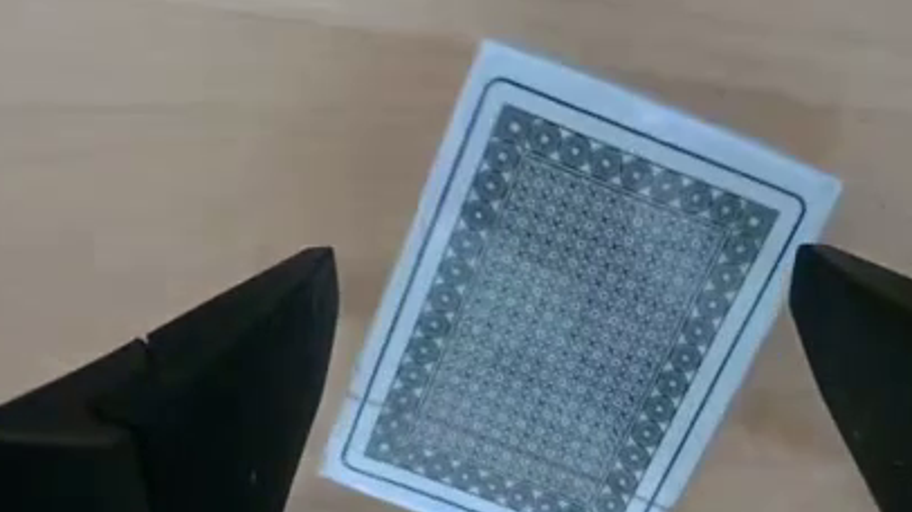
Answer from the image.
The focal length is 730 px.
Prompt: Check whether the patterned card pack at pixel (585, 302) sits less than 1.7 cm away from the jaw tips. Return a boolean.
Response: False

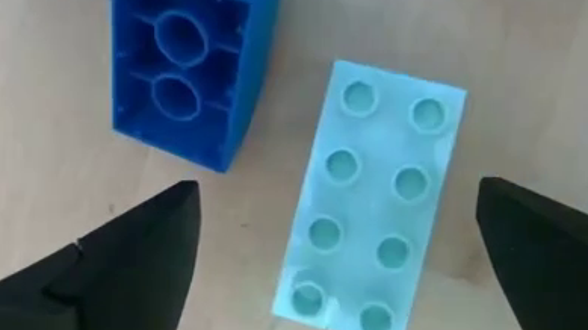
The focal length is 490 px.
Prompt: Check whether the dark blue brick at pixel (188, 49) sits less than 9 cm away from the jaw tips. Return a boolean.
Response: True

